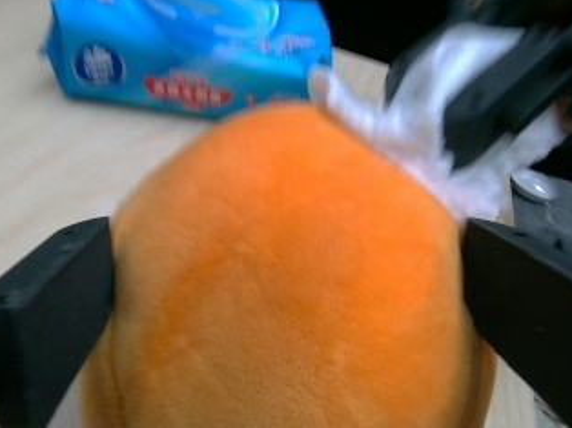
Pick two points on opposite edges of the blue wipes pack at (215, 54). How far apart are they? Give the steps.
Physical span ≈ 19.7 cm
Edge pixels: (46, 54), (330, 54)
Span in the image = 330 - 46 = 284 px
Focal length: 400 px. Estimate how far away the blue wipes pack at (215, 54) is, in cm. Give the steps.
Depth = focal length * physical span / span in the image = 400 * 19.7 / 284 = 27.7 cm
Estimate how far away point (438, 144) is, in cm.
9.8
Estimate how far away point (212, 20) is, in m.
0.281
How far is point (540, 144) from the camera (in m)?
0.124
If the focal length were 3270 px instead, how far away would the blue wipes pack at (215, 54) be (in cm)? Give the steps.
Depth = focal length * physical span / span in the image = 3270 * 19.7 / 284 = 226.8 cm
